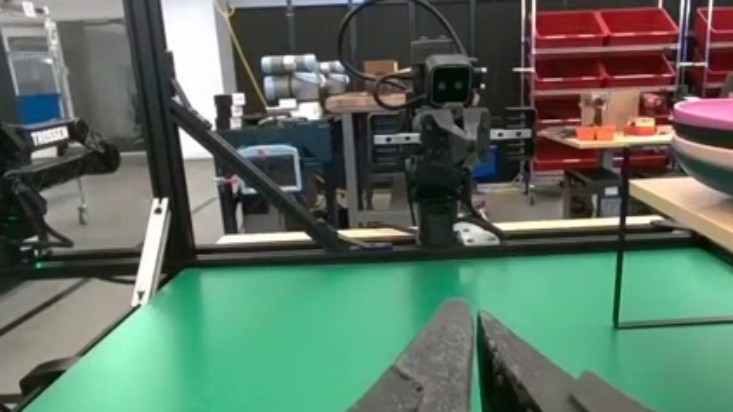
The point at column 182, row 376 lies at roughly 19.2 inches from the camera.
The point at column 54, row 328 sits 107.6 inches from the camera.
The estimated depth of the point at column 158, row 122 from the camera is 28.4 inches.
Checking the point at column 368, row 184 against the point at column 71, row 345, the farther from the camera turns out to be the point at column 368, row 184.
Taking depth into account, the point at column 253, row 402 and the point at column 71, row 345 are 96.7 inches apart.
